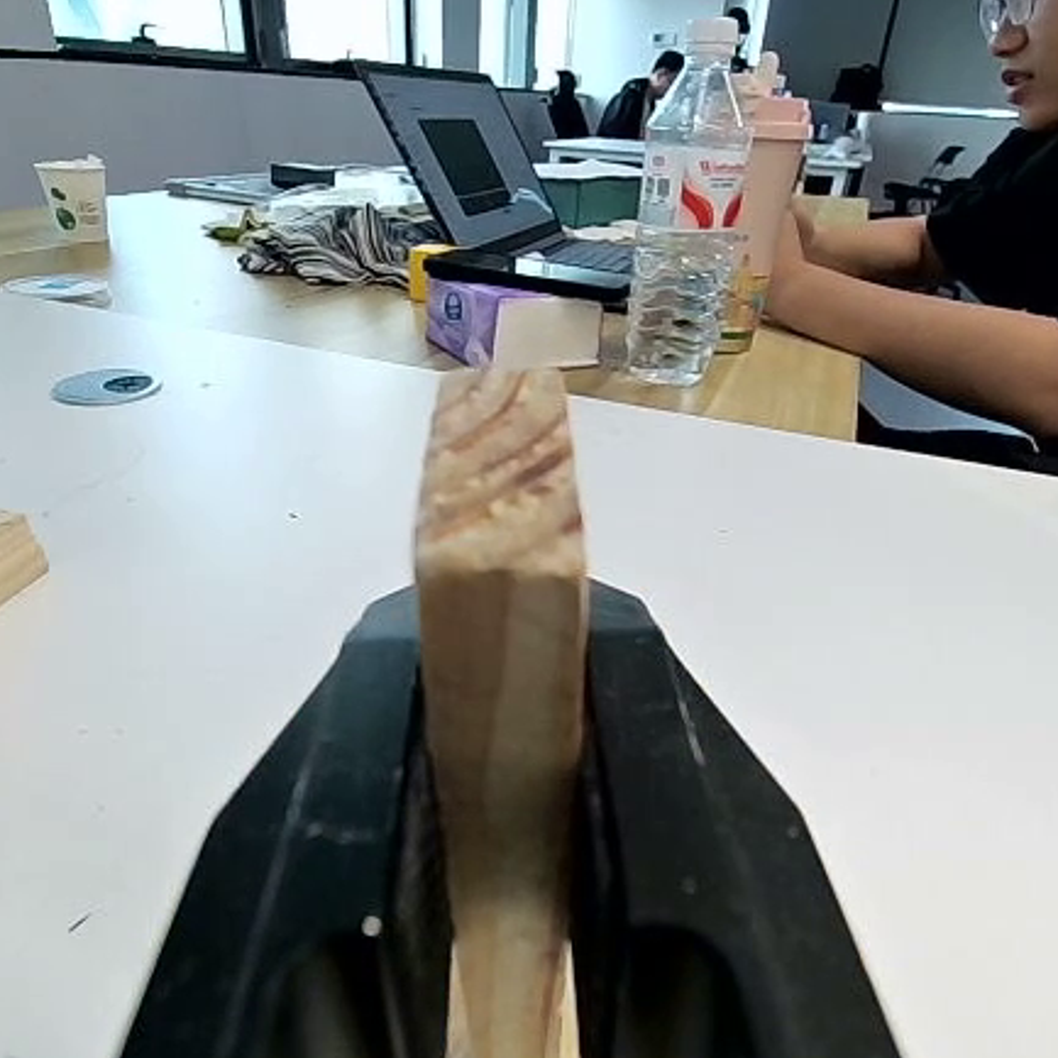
(1) From the viewpoint of someone standing in front of the camera but facing away from the lens, on which side, left or right, does the bottle seen at 700,138 sit relative to the laptop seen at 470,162?
a) right b) left
Solution: a) right
(2) With the camera looking straight north, which compass direction, west or east, leads from the bottle seen at 700,138 toward the laptop?
a) east b) west
Solution: b) west
(3) If something moved straight from the lens to each object at the same pace, which trip, to the bottle seen at 700,138 or the laptop, would be quicker?
a) the bottle b) the laptop
Solution: a) the bottle
